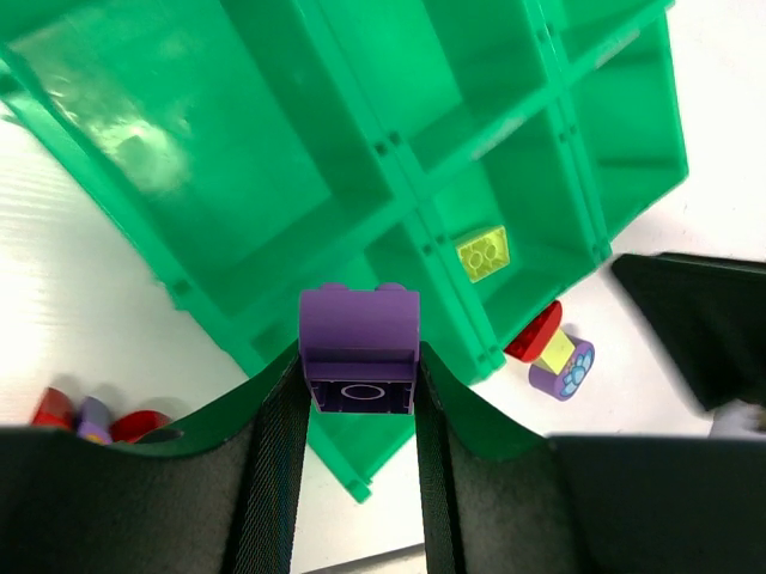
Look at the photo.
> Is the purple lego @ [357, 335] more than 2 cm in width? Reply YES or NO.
YES
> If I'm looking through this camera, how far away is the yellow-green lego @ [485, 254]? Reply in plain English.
About 35.6 cm.
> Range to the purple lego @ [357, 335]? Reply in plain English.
That's 12.0 cm.
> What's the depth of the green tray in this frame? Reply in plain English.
27.4 cm from the camera.
